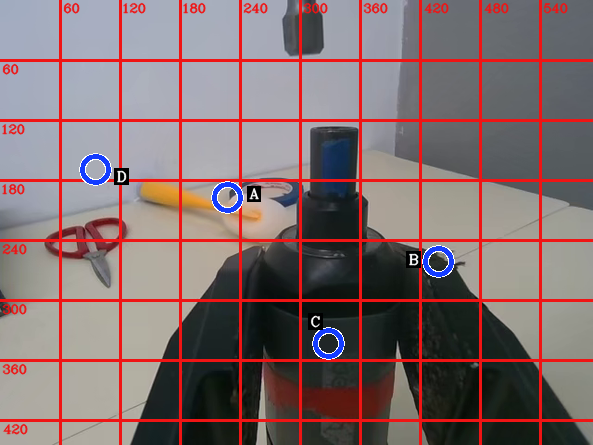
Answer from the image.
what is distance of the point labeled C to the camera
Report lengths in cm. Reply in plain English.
About 7.9 centimetres.
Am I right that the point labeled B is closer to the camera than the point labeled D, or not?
yep
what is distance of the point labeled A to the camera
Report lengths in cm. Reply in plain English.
58.0 centimetres, roughly.
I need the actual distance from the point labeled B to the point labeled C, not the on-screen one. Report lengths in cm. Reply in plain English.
I'd say 2.9 centimetres.
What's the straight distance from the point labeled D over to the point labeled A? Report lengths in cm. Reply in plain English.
19.6 centimetres or so.
